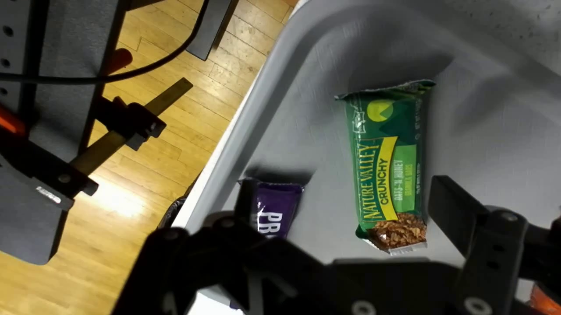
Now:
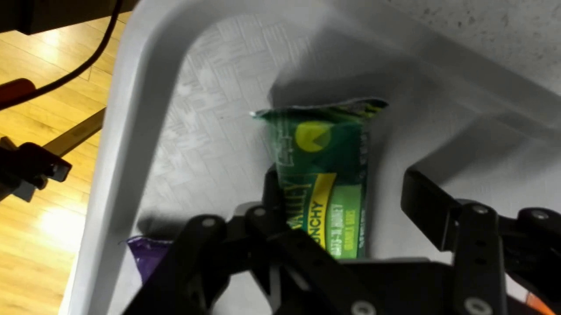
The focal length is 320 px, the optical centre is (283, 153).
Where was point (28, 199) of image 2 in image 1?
[136, 148]
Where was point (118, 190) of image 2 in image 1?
[246, 141]
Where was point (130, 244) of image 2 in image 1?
[241, 184]
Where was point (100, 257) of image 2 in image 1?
[219, 191]
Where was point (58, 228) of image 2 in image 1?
hidden
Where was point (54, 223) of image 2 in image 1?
hidden
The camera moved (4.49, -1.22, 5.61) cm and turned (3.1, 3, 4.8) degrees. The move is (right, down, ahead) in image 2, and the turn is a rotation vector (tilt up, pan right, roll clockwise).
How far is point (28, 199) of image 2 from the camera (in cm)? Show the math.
Same point in image 1: (136, 148)
Lens distortion: small
Corrected for the turn = (136, 148) rotated by (-3.1, -3, -4.8) degrees = (116, 179)
Parallax in x = 116 − 28 = 88 px
Pixels from centre = 116 − 283 = -167 px
Depth = (focal length × move right − pixels from centre × move ahead) ÷ parallax = (320 × 4.49 − (-167) × 5.61) ÷ 88 = (1436.8 − (-936.87)) ÷ 88 = 2373.67 ÷ 88 = 27.0 cm
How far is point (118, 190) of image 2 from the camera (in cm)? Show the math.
Same point in image 1: (246, 141)
Lens distortion: small
Corrected for the turn = (246, 141) rotated by (-3.1, -3, -4.8) degrees = (229, 162)
Parallax in x = 229 − 118 = 111 px
Pixels from centre = 229 − 283 = -54 px
Depth = (focal length × move right − pixels from centre × move ahead) ÷ parallax = (320 × 4.49 − (-54) × 5.61) ÷ 111 = (1436.8 − (-302.94)) ÷ 111 = 1739.74 ÷ 111 = 15.7 cm
